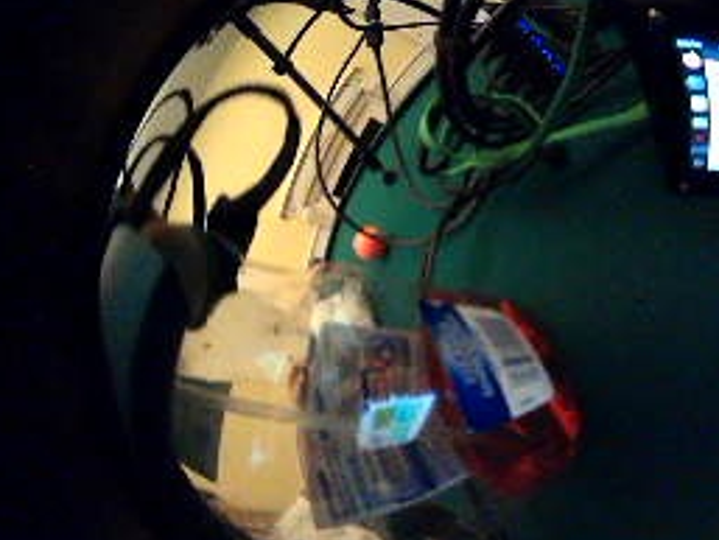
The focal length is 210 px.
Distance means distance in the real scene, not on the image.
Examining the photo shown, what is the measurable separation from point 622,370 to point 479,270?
0.132 m

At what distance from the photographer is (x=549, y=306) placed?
92 millimetres

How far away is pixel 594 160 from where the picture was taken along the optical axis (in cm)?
6.8

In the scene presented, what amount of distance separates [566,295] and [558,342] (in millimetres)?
30

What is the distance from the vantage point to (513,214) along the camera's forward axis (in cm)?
13.3

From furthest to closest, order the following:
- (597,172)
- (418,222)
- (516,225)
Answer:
(418,222) > (516,225) > (597,172)

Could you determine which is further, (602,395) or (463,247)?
(463,247)

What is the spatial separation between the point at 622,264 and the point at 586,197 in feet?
0.165

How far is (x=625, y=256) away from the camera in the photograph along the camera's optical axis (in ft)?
0.160

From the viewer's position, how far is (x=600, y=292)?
6.1 cm

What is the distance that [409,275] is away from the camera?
28.2 centimetres

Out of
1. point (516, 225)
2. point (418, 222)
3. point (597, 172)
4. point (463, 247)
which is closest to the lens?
point (597, 172)

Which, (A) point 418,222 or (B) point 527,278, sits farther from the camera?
(A) point 418,222

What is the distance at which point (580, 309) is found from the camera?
0.071m

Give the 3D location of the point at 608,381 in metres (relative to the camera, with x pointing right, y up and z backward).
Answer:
(0.117, -0.058, -0.045)

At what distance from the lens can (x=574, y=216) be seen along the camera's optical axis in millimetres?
82

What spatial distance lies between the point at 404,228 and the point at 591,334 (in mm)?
315

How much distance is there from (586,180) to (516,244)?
0.228 feet

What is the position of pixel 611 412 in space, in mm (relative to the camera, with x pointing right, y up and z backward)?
(116, -74, -37)

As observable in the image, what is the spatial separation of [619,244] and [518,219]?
7.9 centimetres

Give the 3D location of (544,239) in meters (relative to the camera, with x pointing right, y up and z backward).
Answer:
(0.117, 0.023, -0.103)

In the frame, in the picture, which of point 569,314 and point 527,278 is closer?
point 569,314

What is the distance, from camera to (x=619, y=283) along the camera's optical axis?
0.051 m
